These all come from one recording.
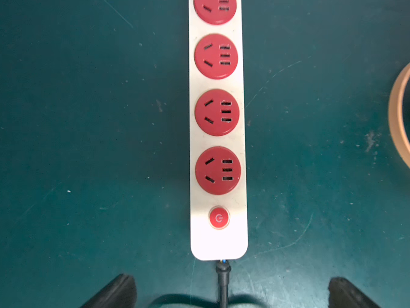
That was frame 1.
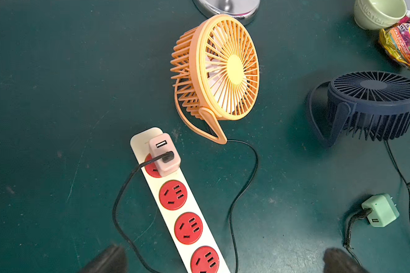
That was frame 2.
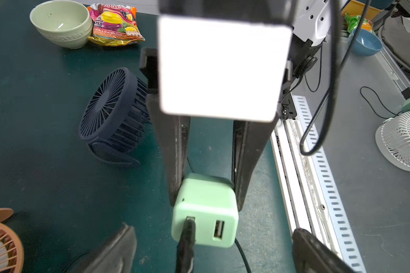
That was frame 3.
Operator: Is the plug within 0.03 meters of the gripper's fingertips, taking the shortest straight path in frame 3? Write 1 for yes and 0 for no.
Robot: 1
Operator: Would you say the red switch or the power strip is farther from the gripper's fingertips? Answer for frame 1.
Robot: power strip
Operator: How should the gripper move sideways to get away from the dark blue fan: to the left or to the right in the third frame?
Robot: right
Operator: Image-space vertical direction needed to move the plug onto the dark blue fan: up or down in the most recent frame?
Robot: up
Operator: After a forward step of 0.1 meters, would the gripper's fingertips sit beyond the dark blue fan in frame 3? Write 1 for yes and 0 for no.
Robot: 0
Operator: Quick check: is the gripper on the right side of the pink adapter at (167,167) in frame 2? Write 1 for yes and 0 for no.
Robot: 1
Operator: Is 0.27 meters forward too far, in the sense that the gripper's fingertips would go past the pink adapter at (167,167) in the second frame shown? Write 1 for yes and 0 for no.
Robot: 1
